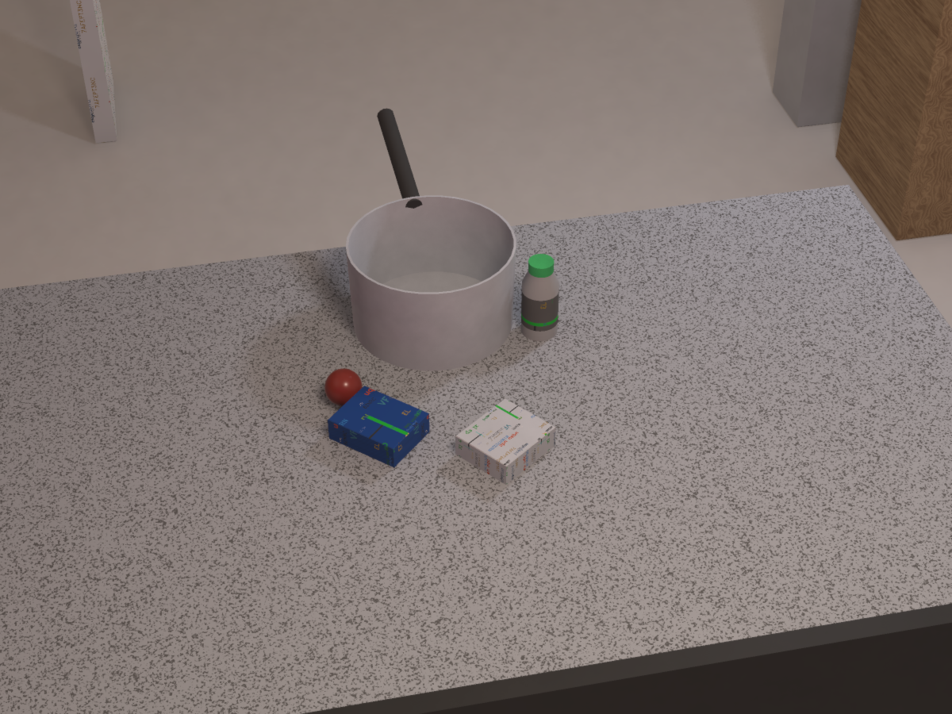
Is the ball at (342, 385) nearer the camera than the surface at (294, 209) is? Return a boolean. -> True
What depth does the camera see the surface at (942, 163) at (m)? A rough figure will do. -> 3.0 m.
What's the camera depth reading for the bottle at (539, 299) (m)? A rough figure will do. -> 1.8 m.
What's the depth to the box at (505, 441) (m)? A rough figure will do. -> 1.7 m.
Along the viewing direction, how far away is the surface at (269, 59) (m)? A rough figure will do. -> 3.7 m.
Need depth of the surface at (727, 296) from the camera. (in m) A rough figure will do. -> 1.9 m.
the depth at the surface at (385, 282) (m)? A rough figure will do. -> 2.0 m.
